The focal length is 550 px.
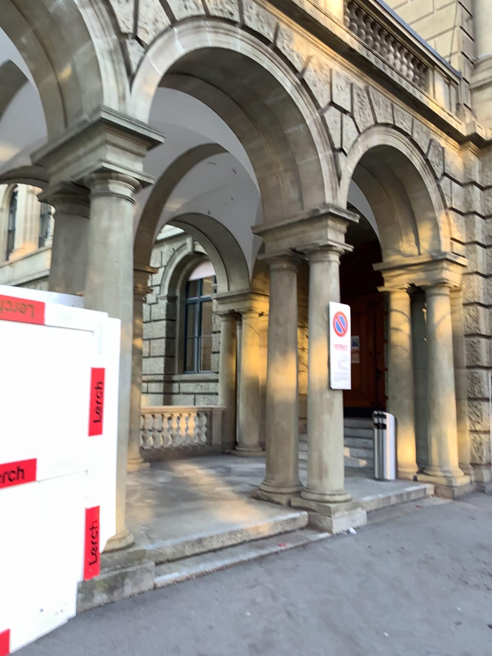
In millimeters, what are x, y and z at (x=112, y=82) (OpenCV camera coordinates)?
(-1106, -1997, 4559)

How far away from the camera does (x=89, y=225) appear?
4.50 metres

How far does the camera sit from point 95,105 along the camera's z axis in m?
4.56

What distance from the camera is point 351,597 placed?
405 centimetres

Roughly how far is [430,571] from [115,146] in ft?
14.5

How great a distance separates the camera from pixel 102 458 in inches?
160

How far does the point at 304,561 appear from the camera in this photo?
15.8ft

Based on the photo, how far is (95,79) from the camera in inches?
180

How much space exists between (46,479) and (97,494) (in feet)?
1.88

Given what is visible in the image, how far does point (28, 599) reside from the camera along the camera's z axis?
11.2 feet

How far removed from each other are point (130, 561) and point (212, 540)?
91 cm

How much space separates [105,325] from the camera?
4.09 metres

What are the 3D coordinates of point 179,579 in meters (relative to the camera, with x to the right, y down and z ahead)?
(-0.52, 2.05, 4.32)

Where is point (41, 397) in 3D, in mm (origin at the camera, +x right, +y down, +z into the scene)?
(-1322, 495, 3533)

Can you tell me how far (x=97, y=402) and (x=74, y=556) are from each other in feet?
3.50

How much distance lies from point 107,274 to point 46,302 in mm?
749

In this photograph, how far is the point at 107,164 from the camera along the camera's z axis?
14.6ft
